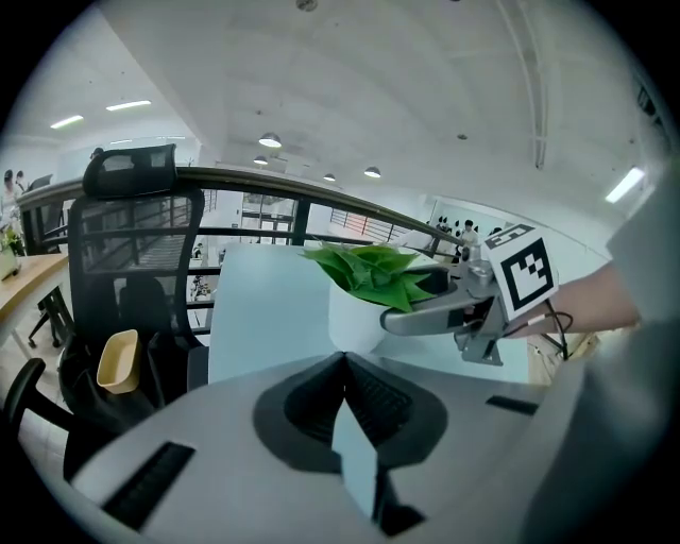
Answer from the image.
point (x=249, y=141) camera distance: 4.61 metres
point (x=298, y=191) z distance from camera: 0.62 metres
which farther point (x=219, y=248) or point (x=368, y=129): Point (x=219, y=248)
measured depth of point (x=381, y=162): 5.23 metres
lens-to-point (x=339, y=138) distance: 4.44 metres
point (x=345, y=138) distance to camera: 4.38 metres
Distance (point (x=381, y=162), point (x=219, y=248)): 7.93 metres
